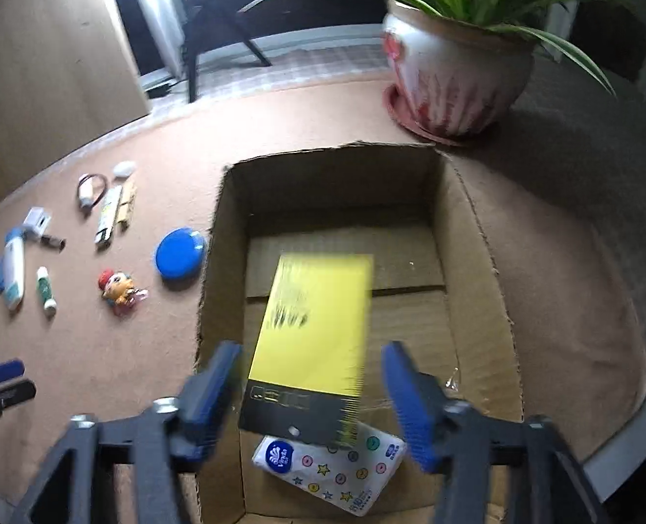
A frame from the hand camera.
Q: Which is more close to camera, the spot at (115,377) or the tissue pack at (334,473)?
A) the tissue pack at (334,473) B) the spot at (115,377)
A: A
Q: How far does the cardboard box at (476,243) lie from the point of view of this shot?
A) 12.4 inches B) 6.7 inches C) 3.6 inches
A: B
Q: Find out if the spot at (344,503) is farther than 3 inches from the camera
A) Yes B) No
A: A
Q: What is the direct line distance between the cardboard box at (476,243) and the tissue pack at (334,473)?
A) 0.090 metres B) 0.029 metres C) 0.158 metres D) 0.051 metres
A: C
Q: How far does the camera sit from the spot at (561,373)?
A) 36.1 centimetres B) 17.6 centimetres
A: B
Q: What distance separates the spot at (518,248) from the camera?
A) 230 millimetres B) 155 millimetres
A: A
